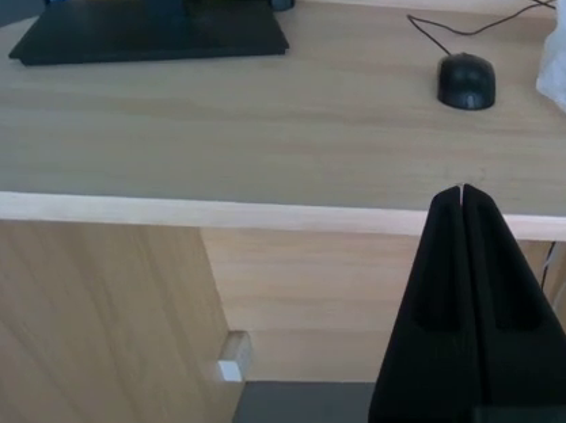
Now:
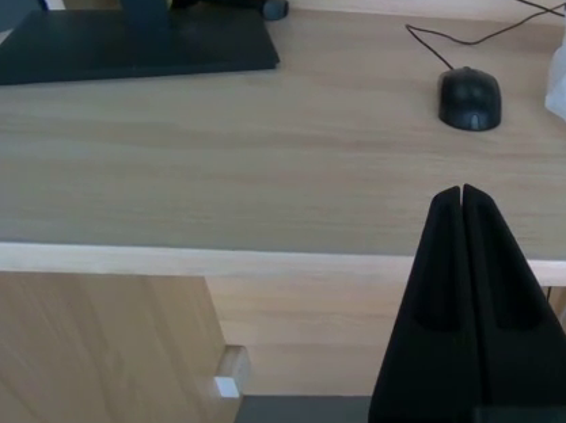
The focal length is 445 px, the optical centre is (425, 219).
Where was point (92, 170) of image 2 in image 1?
[122, 138]
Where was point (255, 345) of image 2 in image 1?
[258, 330]
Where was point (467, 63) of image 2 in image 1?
[464, 49]
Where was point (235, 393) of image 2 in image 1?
[238, 377]
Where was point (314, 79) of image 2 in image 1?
[320, 64]
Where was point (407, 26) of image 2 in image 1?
[409, 16]
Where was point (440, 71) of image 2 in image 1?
[439, 56]
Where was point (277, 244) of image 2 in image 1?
[292, 200]
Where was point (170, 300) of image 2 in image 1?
[177, 282]
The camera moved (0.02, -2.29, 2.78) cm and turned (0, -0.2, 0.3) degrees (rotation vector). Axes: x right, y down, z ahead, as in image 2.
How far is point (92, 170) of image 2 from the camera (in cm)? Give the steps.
In image 1: (122, 138)
Lens distortion: small
With the camera's turn undone = (122, 138) rotated by (0, 0.2, -0.3) degrees = (124, 140)
Shift in x = 124 - 92 = 32 px
Pixels from centre = 124 - 425 = -301 px
Depth = (focal length * move right - pixels from centre * move ahead) / shift = (445 * 0.02 - (-301) * 2.78) / 32 = (8.9 - (-836.78)) / 32 = 845.68 / 32 = 26.4 cm
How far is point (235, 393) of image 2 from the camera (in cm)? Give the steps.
In image 1: (238, 377)
Lens distortion: small
With the camera's turn undone = (238, 377) rotated by (0, 0.2, -0.3) degrees = (241, 378)
Shift in y = 378 - 393 = -15 px
Pixels from centre = 378 - 219 = 159 px
Depth = (focal length * move down - pixels from centre * move ahead) / shift = (445 * (-2.29) - 159 * 2.78) / (-15) = (-1019.05 - 442.02) / (-15) = -1461.07 / (-15) = 97.4 cm
